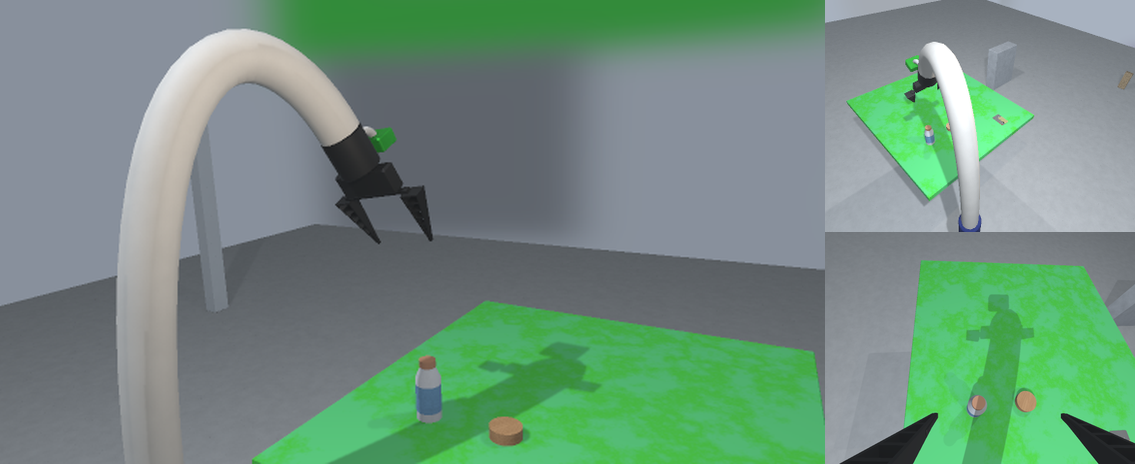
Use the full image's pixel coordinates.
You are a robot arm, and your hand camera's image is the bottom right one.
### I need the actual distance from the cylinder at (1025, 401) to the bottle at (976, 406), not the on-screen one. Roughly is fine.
18 cm

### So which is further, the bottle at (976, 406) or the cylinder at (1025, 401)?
the cylinder

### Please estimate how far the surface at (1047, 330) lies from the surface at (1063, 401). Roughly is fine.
26 cm

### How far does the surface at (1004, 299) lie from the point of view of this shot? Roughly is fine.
66 cm

